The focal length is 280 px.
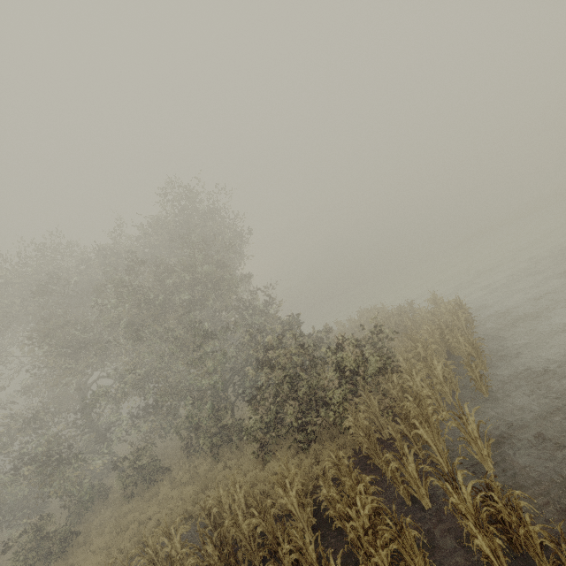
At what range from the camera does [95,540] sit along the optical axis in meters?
12.8

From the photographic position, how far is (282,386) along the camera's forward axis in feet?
37.4

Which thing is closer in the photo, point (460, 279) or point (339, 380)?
point (339, 380)

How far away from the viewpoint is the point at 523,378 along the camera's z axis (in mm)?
9508

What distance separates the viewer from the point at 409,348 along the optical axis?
1238 centimetres

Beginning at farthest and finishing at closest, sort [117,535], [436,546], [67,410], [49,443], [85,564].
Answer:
[67,410] → [49,443] → [117,535] → [85,564] → [436,546]

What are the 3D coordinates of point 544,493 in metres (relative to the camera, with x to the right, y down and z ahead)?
(5.40, 4.36, 5.85)

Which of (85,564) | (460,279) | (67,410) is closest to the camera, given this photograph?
(85,564)

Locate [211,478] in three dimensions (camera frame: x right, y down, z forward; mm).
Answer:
(-3125, 8598, 12422)

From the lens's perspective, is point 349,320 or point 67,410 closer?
point 67,410

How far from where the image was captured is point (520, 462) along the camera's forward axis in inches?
267

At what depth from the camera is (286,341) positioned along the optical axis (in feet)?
48.5

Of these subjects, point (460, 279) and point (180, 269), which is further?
point (460, 279)

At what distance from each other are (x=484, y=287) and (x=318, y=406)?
694 inches

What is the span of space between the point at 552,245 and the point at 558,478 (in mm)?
24870

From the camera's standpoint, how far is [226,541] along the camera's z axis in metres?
6.90

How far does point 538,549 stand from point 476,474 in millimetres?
2614

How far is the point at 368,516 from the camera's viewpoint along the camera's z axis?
636 centimetres

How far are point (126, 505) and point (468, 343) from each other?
17.3m

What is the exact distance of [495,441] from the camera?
7668 mm

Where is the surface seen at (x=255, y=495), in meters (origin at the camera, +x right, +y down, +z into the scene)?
(-0.84, 6.42, 8.54)
